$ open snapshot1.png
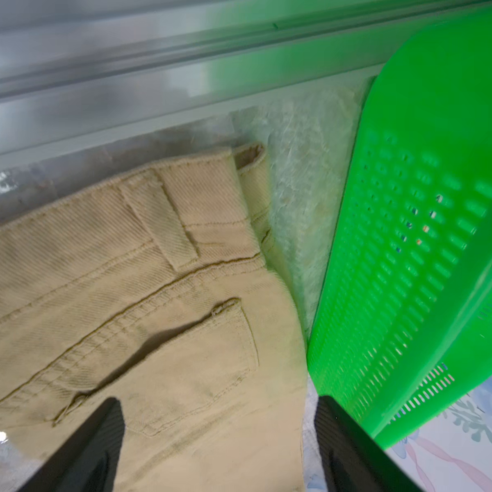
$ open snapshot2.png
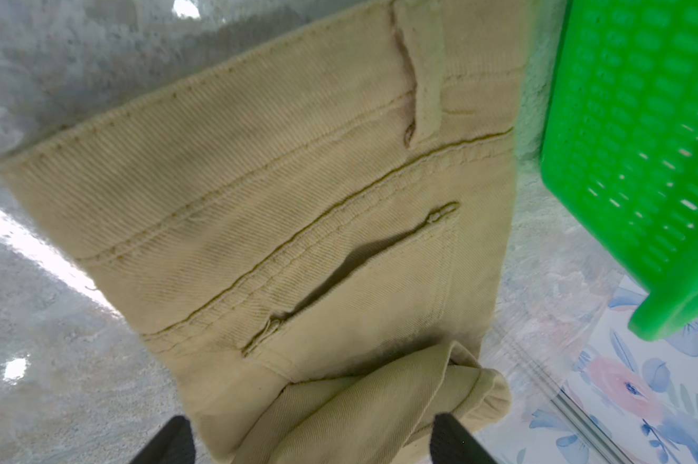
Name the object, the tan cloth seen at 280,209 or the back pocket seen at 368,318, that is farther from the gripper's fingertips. The back pocket
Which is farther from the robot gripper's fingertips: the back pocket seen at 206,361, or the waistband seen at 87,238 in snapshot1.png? The back pocket
